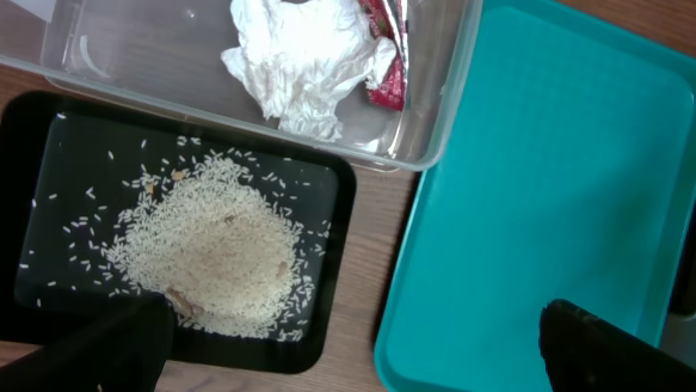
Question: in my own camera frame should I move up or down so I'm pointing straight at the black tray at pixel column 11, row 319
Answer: down

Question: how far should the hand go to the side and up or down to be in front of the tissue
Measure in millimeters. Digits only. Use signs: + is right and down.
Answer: -43, -21

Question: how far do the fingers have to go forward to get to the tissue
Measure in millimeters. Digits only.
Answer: 269

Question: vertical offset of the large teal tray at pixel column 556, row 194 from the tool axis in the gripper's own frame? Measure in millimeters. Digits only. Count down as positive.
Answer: 120

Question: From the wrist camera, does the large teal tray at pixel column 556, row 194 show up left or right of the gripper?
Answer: right

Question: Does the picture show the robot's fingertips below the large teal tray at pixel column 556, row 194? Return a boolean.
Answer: true

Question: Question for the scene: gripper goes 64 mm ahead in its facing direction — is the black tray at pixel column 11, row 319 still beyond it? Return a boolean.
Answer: true

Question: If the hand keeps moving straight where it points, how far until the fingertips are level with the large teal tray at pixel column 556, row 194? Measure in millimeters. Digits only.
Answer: 285

